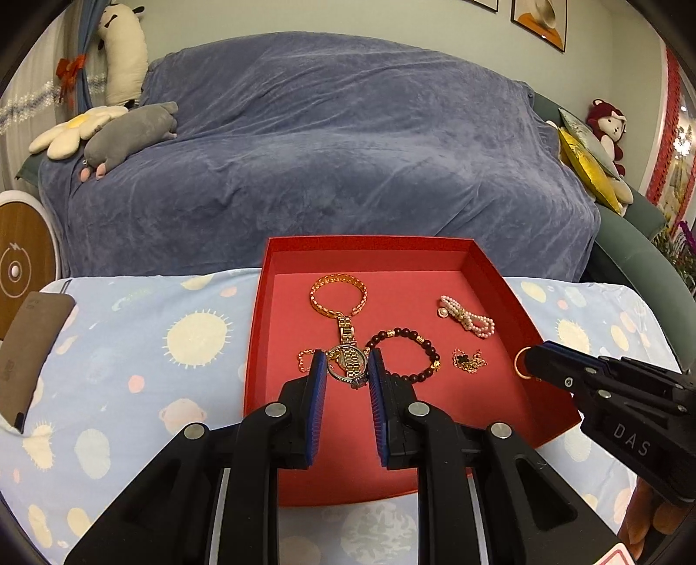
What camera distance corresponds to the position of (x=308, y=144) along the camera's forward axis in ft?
2.236

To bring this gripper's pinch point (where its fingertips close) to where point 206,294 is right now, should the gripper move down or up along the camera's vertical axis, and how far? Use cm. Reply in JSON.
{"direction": "up", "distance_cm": 3.3}

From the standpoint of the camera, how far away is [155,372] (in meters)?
0.188

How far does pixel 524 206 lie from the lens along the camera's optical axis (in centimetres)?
70.2

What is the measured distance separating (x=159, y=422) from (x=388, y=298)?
0.251 metres

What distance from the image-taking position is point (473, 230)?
71.9 centimetres

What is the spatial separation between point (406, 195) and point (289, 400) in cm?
66.2

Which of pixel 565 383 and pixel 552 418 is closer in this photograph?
pixel 565 383

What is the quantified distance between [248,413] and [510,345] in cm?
24.1

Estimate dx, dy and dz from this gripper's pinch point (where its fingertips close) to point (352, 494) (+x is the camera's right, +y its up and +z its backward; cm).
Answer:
(0.2, -10.2, -1.4)

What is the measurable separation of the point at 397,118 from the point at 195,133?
0.784 m

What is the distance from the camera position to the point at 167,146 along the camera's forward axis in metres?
0.681

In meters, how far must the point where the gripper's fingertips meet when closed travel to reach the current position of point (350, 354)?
0.095

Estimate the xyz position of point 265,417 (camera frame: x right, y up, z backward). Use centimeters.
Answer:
(-2.6, -3.8, -7.3)

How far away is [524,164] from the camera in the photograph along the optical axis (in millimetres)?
834

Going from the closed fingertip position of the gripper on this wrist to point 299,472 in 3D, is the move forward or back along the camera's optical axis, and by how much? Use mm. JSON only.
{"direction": "forward", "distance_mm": 23}

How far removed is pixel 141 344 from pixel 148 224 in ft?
1.968

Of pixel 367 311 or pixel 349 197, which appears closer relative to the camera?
pixel 367 311

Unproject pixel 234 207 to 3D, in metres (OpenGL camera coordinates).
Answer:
(-0.297, 0.218, -0.630)

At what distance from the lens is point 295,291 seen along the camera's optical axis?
0.279 metres

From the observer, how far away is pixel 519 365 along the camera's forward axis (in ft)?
0.466

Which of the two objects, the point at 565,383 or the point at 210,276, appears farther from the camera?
the point at 210,276

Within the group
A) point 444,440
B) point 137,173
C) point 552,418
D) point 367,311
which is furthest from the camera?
point 137,173

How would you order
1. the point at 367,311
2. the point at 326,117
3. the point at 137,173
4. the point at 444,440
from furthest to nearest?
the point at 326,117
the point at 137,173
the point at 367,311
the point at 444,440

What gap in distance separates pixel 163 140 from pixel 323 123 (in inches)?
25.56

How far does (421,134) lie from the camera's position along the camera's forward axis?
86.3 cm

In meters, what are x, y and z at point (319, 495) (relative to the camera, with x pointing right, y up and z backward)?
(-0.020, -0.136, -0.142)
